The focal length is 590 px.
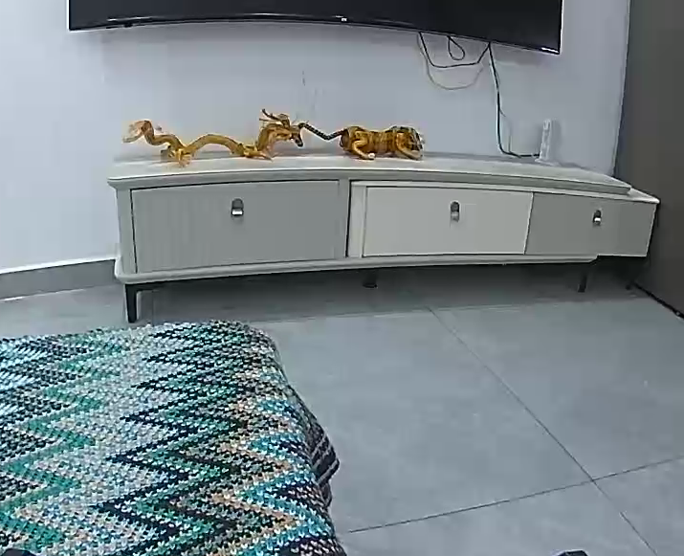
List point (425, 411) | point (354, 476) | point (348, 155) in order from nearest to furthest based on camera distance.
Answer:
1. point (354, 476)
2. point (425, 411)
3. point (348, 155)

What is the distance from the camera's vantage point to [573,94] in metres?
2.029

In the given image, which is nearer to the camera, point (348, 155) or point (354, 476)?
point (354, 476)

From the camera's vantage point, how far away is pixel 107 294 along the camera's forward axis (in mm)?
1715

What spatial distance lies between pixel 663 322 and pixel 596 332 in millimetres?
375

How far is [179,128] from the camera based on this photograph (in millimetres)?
1685

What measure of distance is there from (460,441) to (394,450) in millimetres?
145

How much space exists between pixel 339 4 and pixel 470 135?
64.1 cm

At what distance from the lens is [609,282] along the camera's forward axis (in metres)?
2.154

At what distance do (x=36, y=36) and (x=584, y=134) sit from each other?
1.904m

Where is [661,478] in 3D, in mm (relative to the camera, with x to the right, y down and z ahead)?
(683, 388, 1056)

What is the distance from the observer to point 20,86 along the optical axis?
58.59 inches

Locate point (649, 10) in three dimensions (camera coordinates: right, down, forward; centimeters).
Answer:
(116.2, -107.0, 186.1)

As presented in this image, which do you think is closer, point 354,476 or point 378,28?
point 354,476

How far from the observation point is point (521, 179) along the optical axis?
1775mm

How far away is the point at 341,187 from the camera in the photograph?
160.5 cm

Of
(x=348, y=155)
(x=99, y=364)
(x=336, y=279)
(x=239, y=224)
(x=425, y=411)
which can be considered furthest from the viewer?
(x=336, y=279)

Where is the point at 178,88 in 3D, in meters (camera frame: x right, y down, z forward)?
(-0.467, -0.576, 1.640)

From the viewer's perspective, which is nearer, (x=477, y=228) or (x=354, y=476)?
(x=354, y=476)

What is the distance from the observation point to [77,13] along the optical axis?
1.408 m

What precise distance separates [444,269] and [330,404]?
969 millimetres

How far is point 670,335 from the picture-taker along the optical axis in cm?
175.4

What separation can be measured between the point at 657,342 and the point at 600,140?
2.822ft
